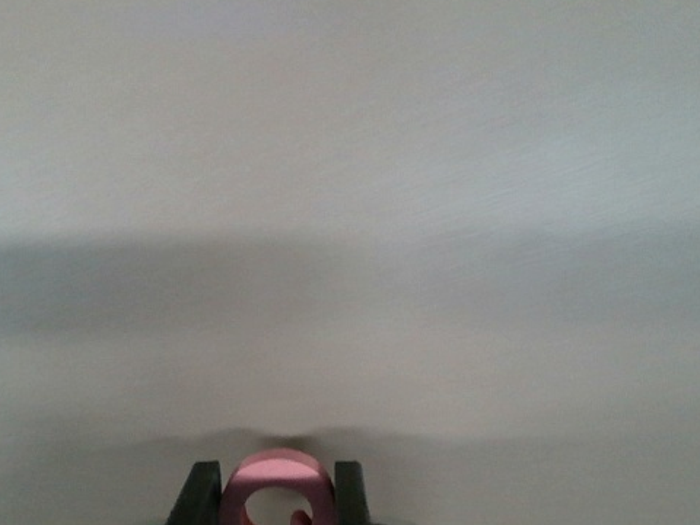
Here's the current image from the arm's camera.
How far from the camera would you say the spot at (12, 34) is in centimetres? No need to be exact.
17

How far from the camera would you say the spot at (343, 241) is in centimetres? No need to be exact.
18

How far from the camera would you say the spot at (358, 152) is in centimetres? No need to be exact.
18

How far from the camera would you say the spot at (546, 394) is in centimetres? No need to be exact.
18

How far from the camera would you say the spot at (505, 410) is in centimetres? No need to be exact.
18

